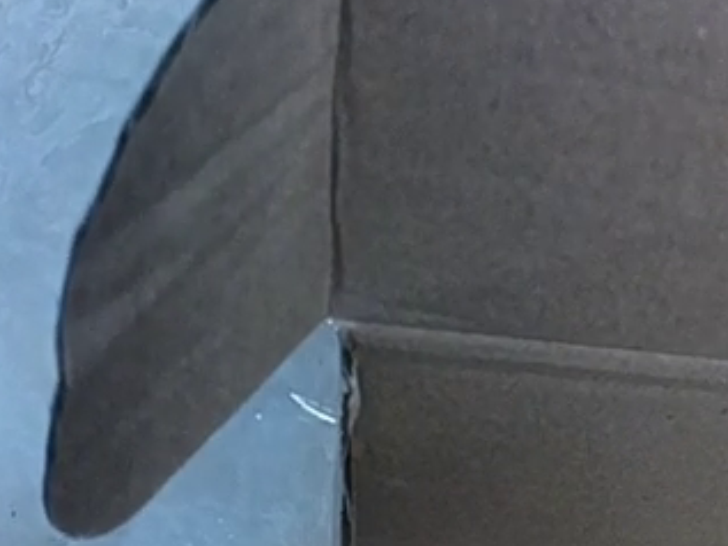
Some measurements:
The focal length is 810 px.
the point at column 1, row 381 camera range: 22 centimetres.
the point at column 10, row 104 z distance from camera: 27 centimetres.
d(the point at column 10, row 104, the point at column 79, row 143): 4 centimetres.
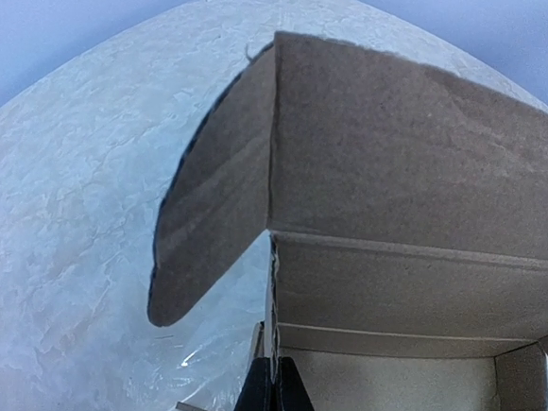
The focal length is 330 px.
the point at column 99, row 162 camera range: 27 centimetres.
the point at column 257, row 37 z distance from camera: 40 centimetres.
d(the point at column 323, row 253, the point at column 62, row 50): 46 centimetres.
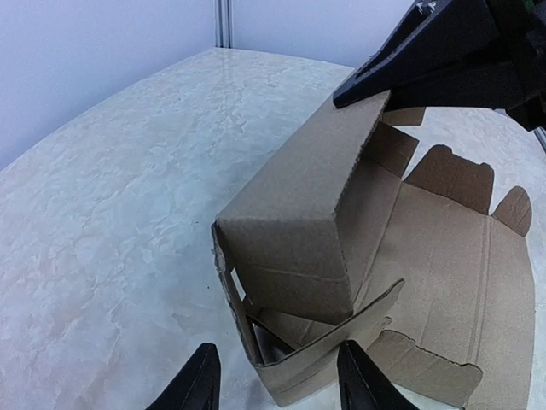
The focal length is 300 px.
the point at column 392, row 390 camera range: 6 centimetres.
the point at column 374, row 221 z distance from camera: 22 centimetres.
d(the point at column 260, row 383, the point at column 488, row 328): 16 centimetres.
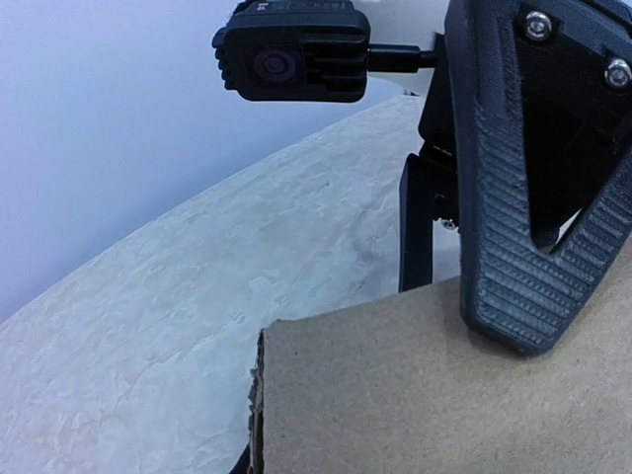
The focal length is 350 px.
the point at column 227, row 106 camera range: 40 centimetres.
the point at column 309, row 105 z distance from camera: 47 centimetres.
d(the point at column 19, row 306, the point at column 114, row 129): 24 centimetres.
